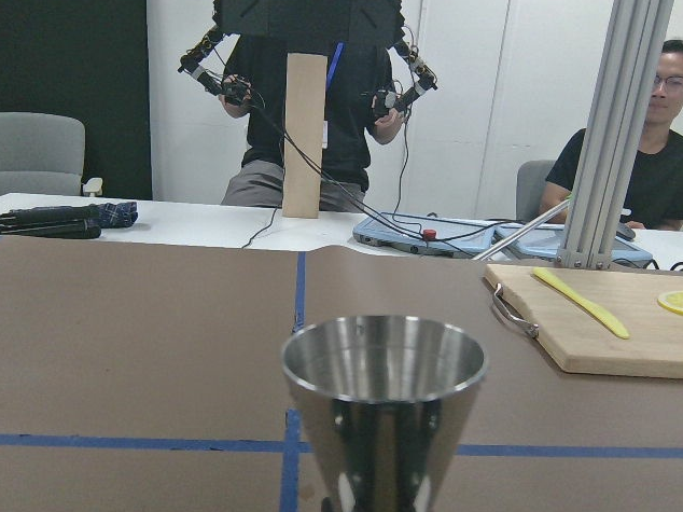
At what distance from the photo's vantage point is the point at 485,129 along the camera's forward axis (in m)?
2.542

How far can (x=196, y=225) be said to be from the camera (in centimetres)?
115.6

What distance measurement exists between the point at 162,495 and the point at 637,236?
1.424 metres

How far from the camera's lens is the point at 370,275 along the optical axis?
628mm

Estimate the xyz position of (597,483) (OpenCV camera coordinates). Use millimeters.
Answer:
(157, 140, 306)

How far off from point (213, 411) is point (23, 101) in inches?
93.45

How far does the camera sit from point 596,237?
0.683 m

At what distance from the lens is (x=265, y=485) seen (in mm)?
285

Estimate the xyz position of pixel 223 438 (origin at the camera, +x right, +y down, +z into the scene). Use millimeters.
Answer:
(-76, 117, 321)

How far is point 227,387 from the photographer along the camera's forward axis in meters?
0.375

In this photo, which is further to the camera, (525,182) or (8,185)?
(8,185)

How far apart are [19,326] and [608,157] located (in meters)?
0.690

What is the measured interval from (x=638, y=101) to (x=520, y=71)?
203.1 centimetres

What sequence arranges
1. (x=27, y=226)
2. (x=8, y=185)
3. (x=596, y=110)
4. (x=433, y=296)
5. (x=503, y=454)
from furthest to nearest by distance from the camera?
(x=8, y=185) → (x=27, y=226) → (x=596, y=110) → (x=433, y=296) → (x=503, y=454)

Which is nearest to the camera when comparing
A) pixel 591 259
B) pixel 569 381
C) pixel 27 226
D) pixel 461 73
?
pixel 569 381

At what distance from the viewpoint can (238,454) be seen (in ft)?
1.012

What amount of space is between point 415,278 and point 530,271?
0.143 metres

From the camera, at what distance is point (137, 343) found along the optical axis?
42.8cm

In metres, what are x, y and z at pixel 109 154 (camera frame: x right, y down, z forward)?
(-1.057, -0.461, 2.280)

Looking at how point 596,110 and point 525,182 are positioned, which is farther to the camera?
point 525,182

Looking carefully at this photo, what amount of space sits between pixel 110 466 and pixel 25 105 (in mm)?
2395

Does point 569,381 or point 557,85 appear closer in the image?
point 569,381

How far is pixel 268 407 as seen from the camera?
1.163ft
